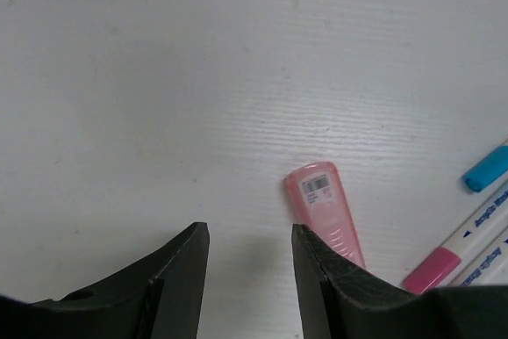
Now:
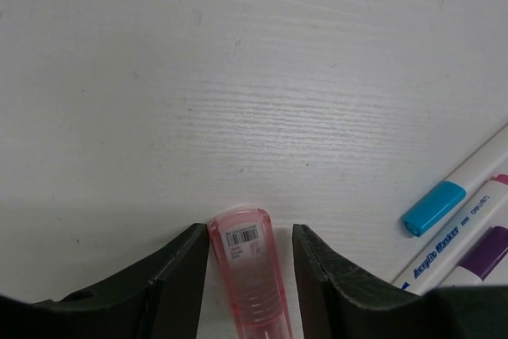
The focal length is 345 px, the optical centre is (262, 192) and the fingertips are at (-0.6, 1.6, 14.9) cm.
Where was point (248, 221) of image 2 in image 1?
[319, 171]
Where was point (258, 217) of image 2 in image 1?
[327, 168]
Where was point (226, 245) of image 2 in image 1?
[303, 193]
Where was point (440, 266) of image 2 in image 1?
[499, 217]
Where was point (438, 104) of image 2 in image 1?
[498, 79]
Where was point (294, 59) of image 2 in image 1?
[371, 39]
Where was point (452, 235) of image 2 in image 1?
out of view
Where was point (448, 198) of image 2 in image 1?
[507, 159]
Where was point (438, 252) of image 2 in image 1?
[497, 206]
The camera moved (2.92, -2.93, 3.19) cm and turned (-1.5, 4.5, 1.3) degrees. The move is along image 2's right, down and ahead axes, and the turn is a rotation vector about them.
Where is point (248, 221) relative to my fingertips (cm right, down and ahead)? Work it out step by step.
Same point in image 1: (319, 171)
Lens distortion: small
With the camera's turn undone = (319, 171) rotated by (1.5, -4.5, -1.3) degrees = (291, 161)
Disparity in y = 161 − 221 = -60 px
Pixels from centre = 161 − 192 = -31 px
Depth = (focal length × move down − pixels from centre × move ahead) ÷ disparity = (345 × (-2.93) − (-31) × 3.19) ÷ (-60) = (-1010.85 − (-98.89)) ÷ (-60) = -911.96 ÷ (-60) = 15.2 cm
Right of the camera = (x − centre x) × depth ÷ focal length = (248 − 262) × 15.2 ÷ 345 = -0.6 cm
Down from the camera = (y − centre y) × depth ÷ focal length = (221 − 192) × 15.2 ÷ 345 = 1.3 cm
Offset = (right, down, depth) − fingertips = (-0.6, 1.3, 15.2) − (-0.6, 1.6, 14.9) = (0.0, -0.3, 0.3) cm
If I closed now, would that point be between the fingertips? yes
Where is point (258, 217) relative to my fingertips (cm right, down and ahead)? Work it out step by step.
Same point in image 1: (327, 168)
Lens distortion: small
With the camera's turn undone = (327, 168) rotated by (1.5, -4.5, -1.3) degrees = (299, 158)
Disparity in y = 158 − 217 = -59 px
Pixels from centre = 158 − 192 = -34 px
Depth = (focal length × move down − pixels from centre × move ahead) ÷ disparity = (345 × (-2.93) − (-34) × 3.19) ÷ (-59) = (-1010.85 − (-108.46)) ÷ (-59) = -902.39 ÷ (-59) = 15.3 cm
Right of the camera = (x − centre x) × depth ÷ focal length = (258 − 262) × 15.3 ÷ 345 = -0.2 cm
Down from the camera = (y − centre y) × depth ÷ focal length = (217 − 192) × 15.3 ÷ 345 = 1.1 cm
Offset = (right, down, depth) − fingertips = (-0.2, 1.1, 15.3) − (-0.6, 1.6, 14.9) = (0.4, -0.5, 0.4) cm
If I closed now, would that point be between the fingertips? maybe
